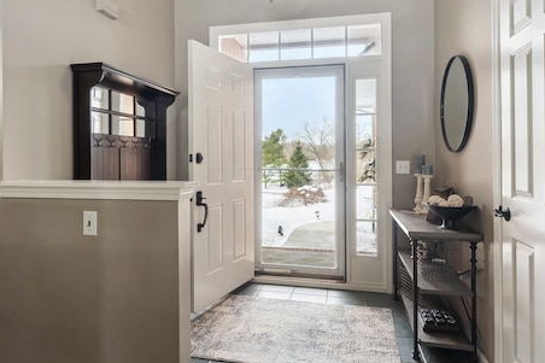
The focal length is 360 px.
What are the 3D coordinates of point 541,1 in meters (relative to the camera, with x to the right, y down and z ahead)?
(1.09, -0.73, 1.46)

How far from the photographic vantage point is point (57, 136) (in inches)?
85.7

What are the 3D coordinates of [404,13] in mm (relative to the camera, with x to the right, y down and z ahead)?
(1167, -1488, 3165)

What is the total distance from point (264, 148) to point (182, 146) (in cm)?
82

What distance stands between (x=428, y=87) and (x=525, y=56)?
5.25ft

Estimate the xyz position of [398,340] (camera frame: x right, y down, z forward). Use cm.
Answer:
(84, 106, 246)

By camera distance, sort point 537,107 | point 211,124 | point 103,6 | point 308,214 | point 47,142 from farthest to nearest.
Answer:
1. point 308,214
2. point 211,124
3. point 103,6
4. point 47,142
5. point 537,107

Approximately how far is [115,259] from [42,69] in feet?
4.07

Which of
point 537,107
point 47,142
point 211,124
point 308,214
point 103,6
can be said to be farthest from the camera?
point 308,214

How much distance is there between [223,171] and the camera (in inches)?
124

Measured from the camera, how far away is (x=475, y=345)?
215cm

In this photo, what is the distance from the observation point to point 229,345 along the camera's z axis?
94.4 inches

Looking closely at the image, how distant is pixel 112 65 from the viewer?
99.8 inches

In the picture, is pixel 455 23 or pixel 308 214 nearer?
pixel 455 23

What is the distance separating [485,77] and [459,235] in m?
0.90

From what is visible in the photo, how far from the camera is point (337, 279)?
11.6 feet

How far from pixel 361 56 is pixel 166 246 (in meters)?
2.54

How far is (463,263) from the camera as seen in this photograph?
7.99 feet

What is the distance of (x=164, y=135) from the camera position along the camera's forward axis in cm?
320

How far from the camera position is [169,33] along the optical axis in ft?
11.5

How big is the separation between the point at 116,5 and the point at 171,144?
1277 mm

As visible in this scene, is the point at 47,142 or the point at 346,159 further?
the point at 346,159

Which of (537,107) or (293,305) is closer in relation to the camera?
(537,107)
